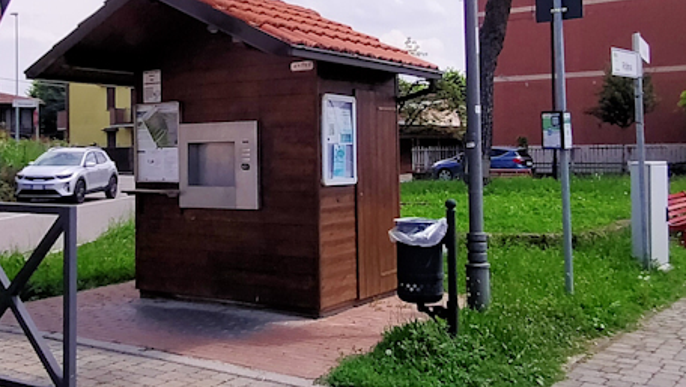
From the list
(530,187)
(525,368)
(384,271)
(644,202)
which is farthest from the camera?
(530,187)

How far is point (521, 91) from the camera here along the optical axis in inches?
1760

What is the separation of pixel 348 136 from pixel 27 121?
6680 cm

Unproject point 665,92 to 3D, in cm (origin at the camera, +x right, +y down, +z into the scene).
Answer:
(1410, -450, 4250)

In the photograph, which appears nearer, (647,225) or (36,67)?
(36,67)

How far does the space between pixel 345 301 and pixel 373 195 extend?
3.44ft

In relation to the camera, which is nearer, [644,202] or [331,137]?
[331,137]

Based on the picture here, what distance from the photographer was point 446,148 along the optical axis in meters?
48.1

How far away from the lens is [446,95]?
4590 centimetres

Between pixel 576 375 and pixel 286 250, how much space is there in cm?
259

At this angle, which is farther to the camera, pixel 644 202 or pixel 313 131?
pixel 644 202

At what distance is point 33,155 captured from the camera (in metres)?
29.0

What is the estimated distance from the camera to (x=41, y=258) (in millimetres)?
5342

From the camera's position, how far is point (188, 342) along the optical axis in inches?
276

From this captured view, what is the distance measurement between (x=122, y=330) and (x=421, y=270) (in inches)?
106

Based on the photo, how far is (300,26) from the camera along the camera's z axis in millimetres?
7926

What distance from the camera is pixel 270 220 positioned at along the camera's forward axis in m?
7.88

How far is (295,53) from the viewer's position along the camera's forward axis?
22.5 ft

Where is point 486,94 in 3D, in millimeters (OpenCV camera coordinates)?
(3877, -2745, 25686)

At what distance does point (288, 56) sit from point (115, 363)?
2658 millimetres

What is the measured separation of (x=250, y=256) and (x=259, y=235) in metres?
0.23

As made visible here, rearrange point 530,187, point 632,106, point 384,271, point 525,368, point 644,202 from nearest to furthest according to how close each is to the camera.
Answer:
point 525,368, point 384,271, point 644,202, point 530,187, point 632,106

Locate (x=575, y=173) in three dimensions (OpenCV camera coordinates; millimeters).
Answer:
(8844, -779, 36680)
